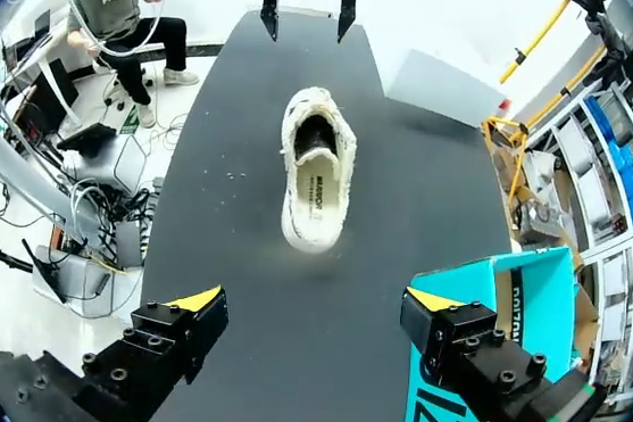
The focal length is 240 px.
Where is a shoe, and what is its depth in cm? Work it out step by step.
Position in the image: (319, 142)
Endpoints: (286, 170), (352, 170)
Size in pixels = 352 - 286 = 66 px
True size ≈ 7.7 cm
Depth = focal length · true size / size in pixels = 240 · 7.7 / 66 = 28.0 cm
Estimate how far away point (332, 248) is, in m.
0.323
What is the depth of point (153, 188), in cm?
90.1
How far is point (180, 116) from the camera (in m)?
1.196
